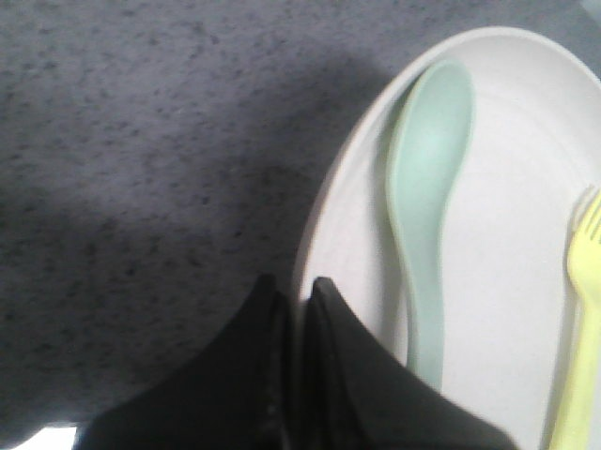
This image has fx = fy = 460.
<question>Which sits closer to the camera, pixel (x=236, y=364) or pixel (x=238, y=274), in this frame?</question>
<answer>pixel (x=236, y=364)</answer>
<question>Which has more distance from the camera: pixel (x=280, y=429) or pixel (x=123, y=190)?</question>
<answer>pixel (x=123, y=190)</answer>
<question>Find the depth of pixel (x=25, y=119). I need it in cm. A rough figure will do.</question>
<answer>approximately 15cm</answer>
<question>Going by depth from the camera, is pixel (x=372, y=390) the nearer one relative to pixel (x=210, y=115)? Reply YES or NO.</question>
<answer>YES</answer>
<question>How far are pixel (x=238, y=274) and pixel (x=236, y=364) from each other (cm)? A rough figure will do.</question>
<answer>approximately 11cm</answer>
